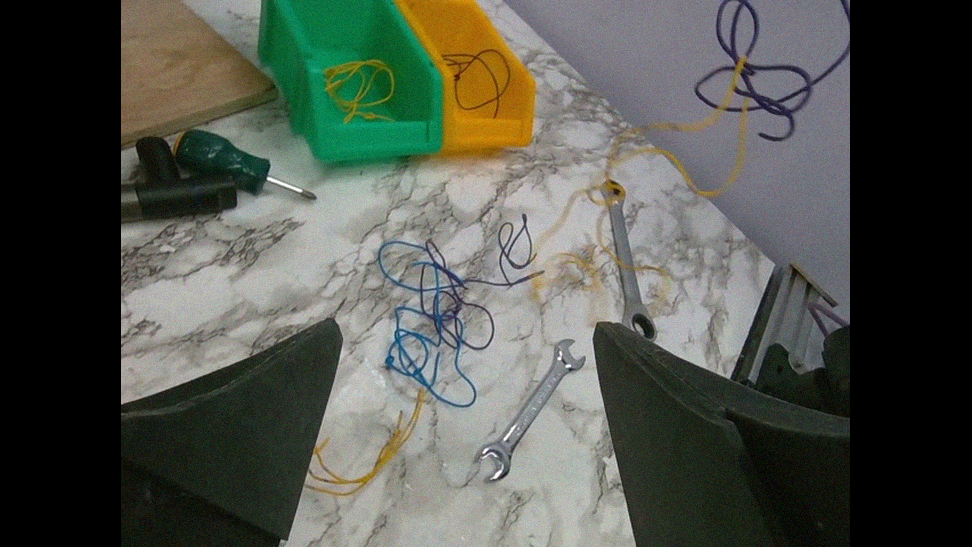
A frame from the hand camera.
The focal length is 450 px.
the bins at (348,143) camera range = 36.5 centimeters
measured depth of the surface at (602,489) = 34.4 centimeters
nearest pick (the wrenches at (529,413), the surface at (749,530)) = The surface at (749,530)
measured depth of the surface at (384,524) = 26.7 centimeters
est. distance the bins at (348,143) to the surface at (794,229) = 64.4 centimeters
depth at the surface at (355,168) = 40.5 centimeters
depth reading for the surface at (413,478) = 28.8 centimeters
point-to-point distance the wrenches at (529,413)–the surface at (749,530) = 28.9 centimeters
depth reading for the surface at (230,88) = 37.4 centimeters
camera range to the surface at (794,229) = 65.8 centimeters
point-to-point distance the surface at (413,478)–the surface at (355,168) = 26.8 centimeters
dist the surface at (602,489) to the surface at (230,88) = 44.8 centimeters
